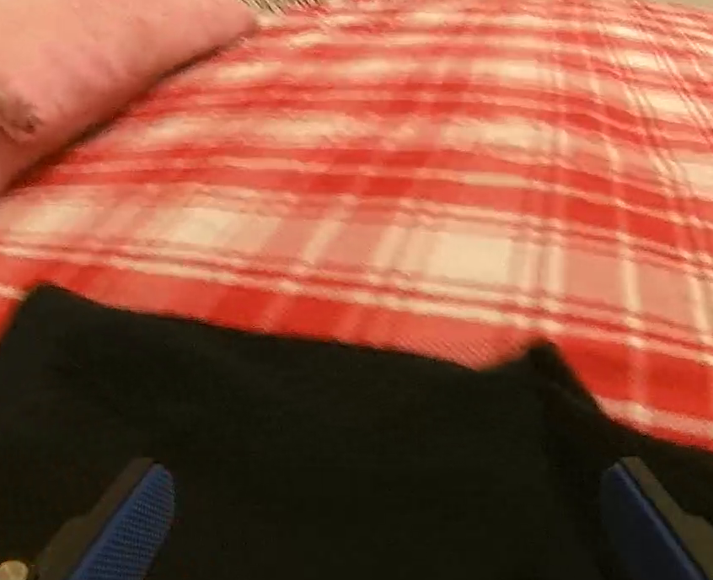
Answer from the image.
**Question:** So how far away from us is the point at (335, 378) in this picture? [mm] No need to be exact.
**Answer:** 189 mm.

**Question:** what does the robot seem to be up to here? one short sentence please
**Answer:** it seems to be handling or folding a dark piece of fabric.

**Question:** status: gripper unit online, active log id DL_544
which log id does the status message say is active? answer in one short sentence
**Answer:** the active log id is DL_544.

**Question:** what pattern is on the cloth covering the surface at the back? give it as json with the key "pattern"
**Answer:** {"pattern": "plaid"}

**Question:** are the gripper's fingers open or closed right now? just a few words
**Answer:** open, spread wide apart

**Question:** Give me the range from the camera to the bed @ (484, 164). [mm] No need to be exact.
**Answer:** 347 mm.

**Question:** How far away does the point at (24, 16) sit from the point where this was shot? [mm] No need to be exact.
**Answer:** 428 mm.

